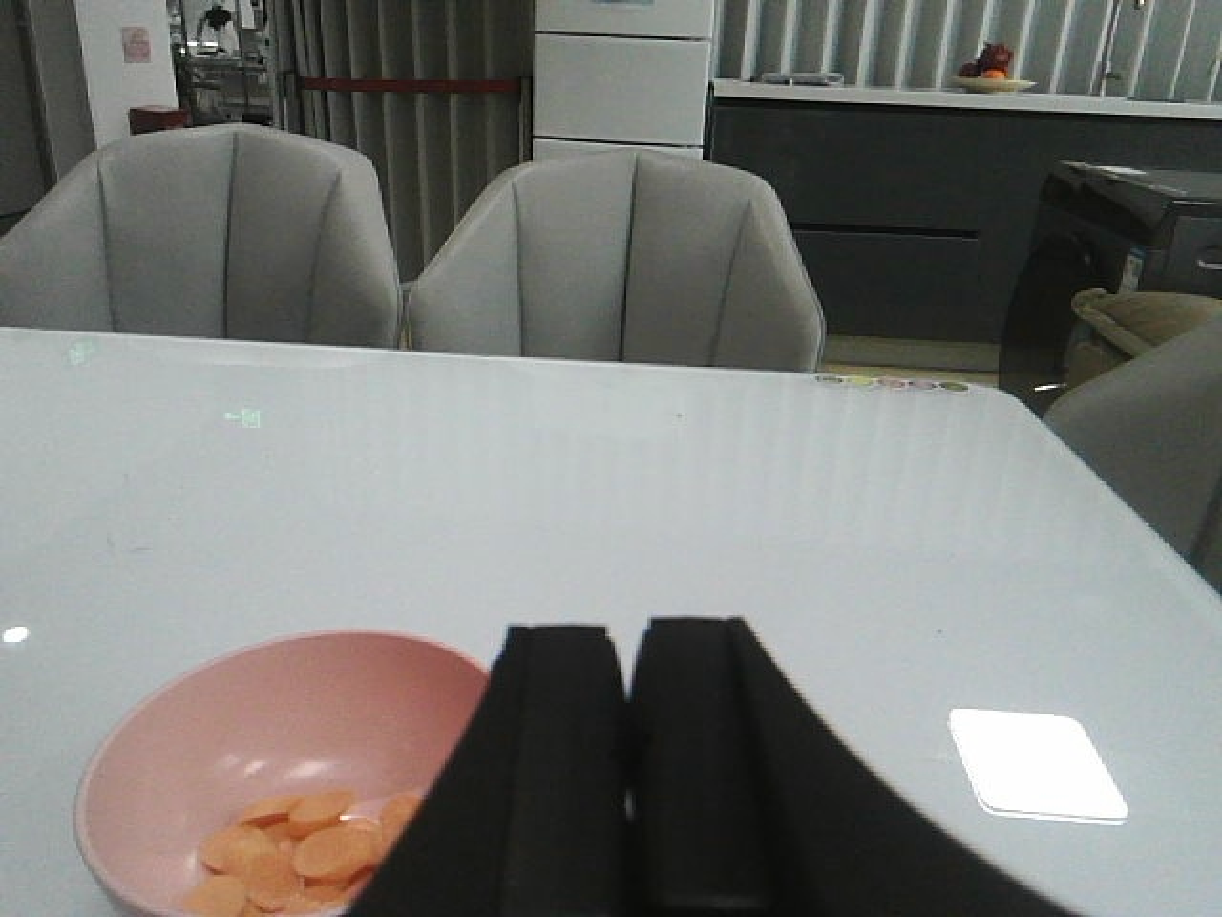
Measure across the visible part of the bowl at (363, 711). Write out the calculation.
True size ≈ 13.4 cm
Edge pixels: (81, 849), (456, 652)
Size in pixels = sqrt((456 - 81)^2 + (849 - 652)^2) = 424 px
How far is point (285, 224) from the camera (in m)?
1.179
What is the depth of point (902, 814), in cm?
7.5
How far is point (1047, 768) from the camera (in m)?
0.401
